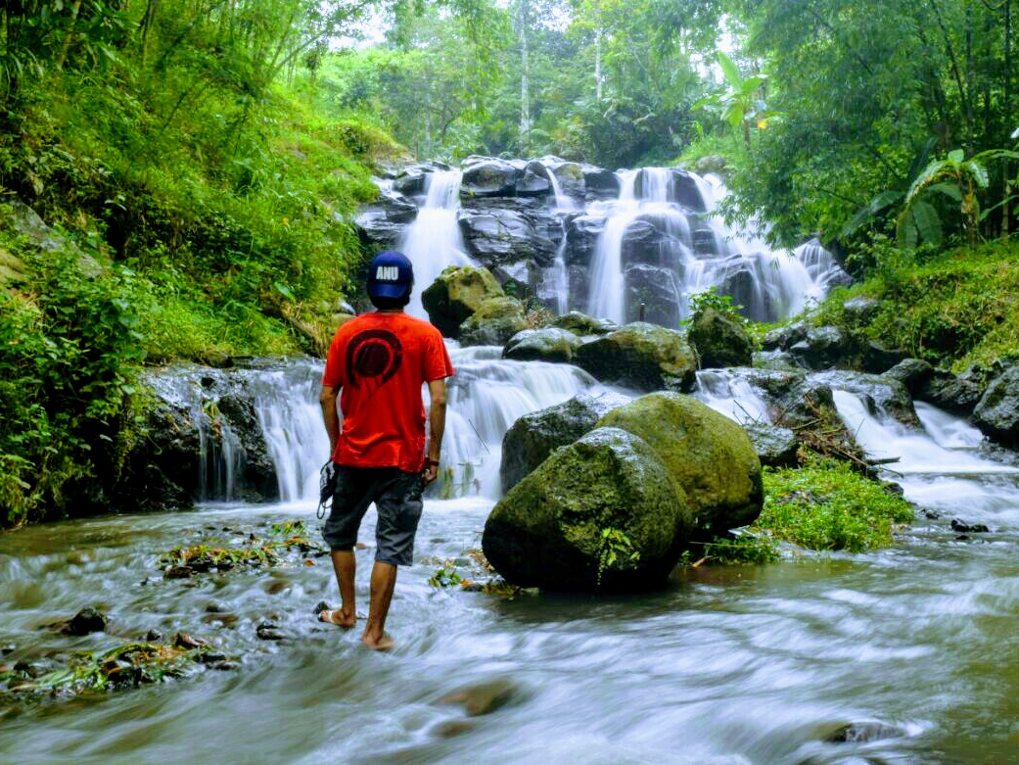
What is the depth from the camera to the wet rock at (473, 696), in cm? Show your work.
Opposite edges: (440, 702), (517, 688)
Actual size across the line of sight ≈ 32.6 cm
Size in pixels = √((517 - 440)² + (702 - 688)²) = 78 px
Focal length ≈ 830 px
Distance = focal length · actual size / size in pixels = 830 · 32.6 / 78 = 346.9 cm
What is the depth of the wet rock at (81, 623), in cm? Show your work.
Opposite edges: (60, 629), (106, 619)
Actual size across the line of sight ≈ 23.6 cm
Size in pixels = √((106 - 60)² + (629 - 619)²) = 47 px
Distance = focal length · actual size / size in pixels = 830 · 23.6 / 47 = 416.8 cm
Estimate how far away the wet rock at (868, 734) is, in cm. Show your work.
Opposite edges: (822, 735), (904, 730)
Actual size across the line of sight ≈ 26.2 cm
Size in pixels = √((904 - 822)² + (735 - 730)²) = 82 px
Distance = focal length · actual size / size in pixels = 830 · 26.2 / 82 = 265.2 cm
